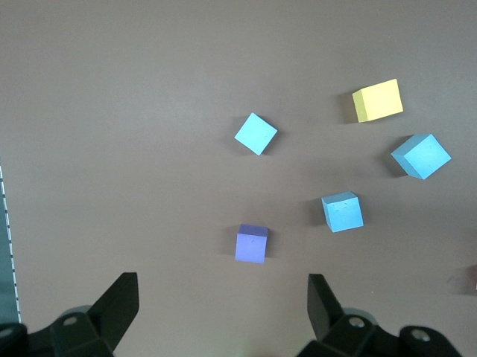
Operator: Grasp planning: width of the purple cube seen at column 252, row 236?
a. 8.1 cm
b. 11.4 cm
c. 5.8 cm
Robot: c
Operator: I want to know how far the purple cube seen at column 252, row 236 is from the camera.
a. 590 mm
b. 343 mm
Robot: a
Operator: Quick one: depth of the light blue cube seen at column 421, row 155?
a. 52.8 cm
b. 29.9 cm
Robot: a
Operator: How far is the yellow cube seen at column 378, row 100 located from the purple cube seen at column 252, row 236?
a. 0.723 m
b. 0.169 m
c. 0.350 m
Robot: c
